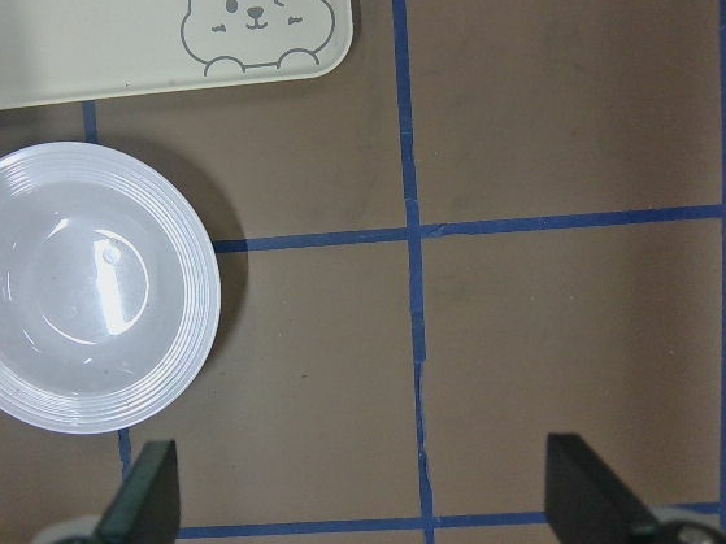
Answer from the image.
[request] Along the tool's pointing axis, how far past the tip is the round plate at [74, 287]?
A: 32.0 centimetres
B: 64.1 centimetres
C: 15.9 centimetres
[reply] A: 32.0 centimetres
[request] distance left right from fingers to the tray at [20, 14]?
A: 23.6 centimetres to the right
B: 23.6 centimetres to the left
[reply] B: 23.6 centimetres to the left
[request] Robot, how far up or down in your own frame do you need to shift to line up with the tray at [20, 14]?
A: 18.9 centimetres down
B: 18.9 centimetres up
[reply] B: 18.9 centimetres up
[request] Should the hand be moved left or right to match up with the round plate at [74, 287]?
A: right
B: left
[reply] B: left
